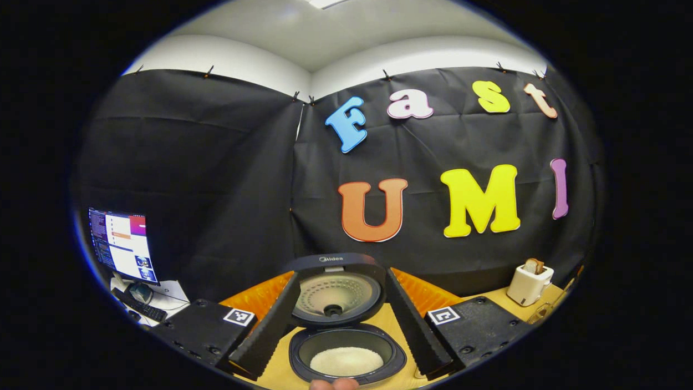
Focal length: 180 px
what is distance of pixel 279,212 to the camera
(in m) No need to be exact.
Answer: 0.86
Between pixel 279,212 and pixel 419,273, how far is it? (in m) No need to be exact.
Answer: 0.74
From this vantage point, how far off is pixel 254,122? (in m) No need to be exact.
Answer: 0.78
